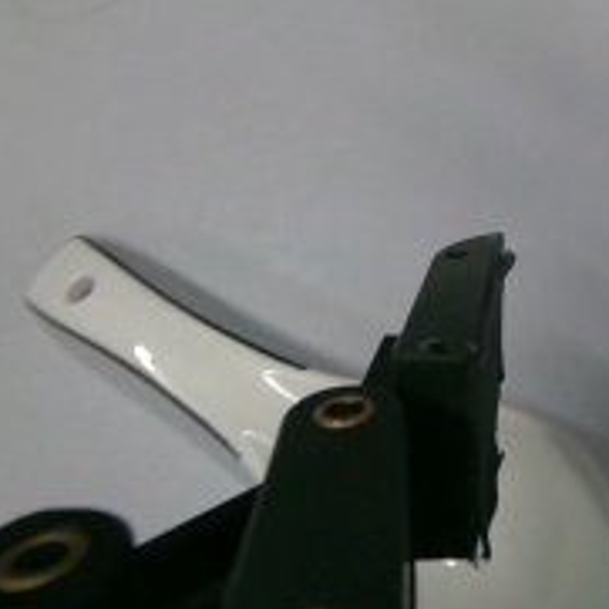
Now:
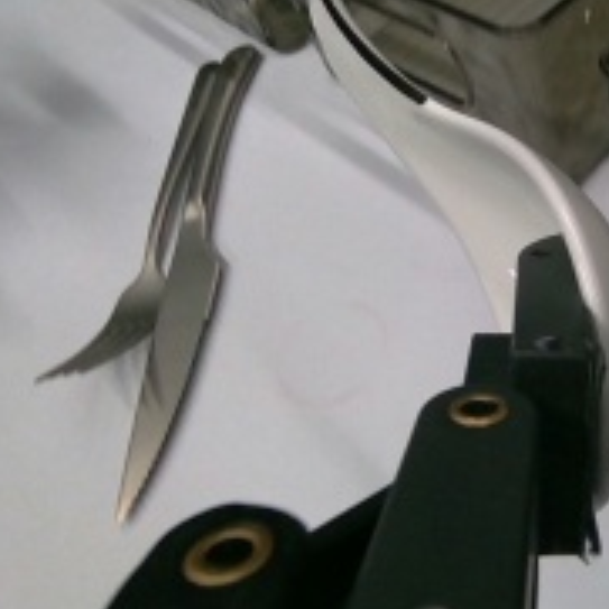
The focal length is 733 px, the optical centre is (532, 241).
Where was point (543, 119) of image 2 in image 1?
out of view
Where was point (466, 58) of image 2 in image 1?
out of view
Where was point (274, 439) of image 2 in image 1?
[6, 61]
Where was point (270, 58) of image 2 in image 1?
out of view
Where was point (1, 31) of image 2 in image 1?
out of view
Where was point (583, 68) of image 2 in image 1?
out of view
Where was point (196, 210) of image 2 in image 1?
out of view
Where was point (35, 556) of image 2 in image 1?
out of view
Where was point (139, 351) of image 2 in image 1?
out of view
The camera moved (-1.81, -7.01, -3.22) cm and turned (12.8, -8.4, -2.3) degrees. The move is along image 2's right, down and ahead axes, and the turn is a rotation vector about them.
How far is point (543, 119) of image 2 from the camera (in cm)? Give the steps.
Same point in image 1: out of view, so can't triangulate
Depth ≈ 24.0 cm
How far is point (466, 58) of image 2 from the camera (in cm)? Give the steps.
Same point in image 1: out of view, so can't triangulate
Depth ≈ 23.9 cm
